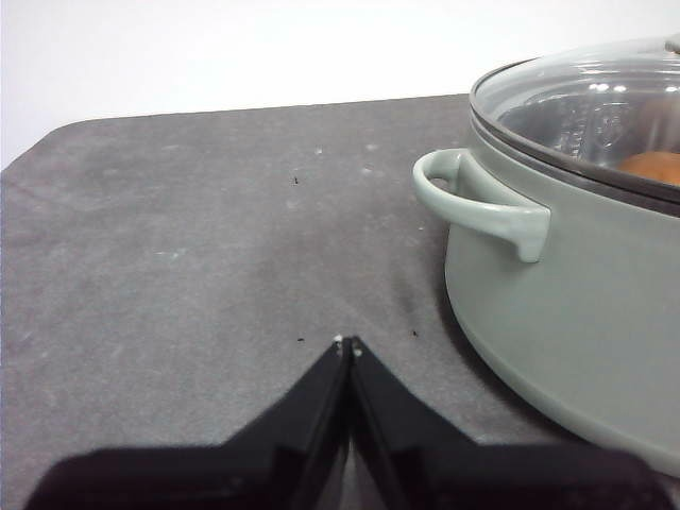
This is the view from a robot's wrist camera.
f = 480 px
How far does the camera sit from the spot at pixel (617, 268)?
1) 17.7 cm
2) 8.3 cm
1
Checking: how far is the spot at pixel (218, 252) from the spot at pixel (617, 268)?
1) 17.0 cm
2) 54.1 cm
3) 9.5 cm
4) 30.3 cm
4
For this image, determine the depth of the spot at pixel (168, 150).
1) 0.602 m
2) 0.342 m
1
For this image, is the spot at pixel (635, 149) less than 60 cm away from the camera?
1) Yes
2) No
1
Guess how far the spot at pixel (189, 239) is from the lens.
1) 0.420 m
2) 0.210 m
1
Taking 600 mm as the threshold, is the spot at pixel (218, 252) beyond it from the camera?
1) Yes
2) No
2
